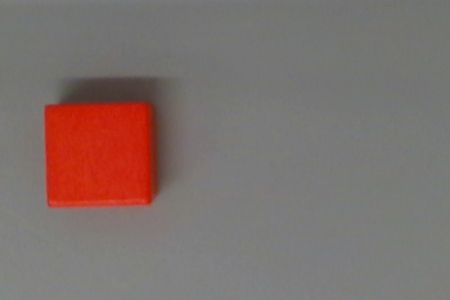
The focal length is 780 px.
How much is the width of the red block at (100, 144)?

It's about 4.6 centimetres across.

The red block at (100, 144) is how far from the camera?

About 34.2 centimetres from the camera.

